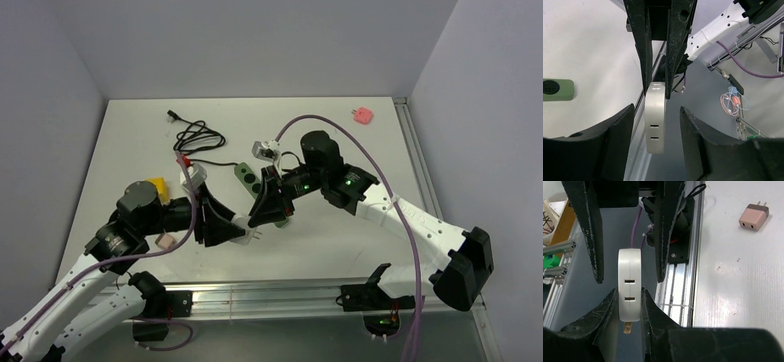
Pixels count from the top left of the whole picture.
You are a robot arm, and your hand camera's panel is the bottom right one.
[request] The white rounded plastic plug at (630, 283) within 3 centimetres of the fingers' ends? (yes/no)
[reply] Yes
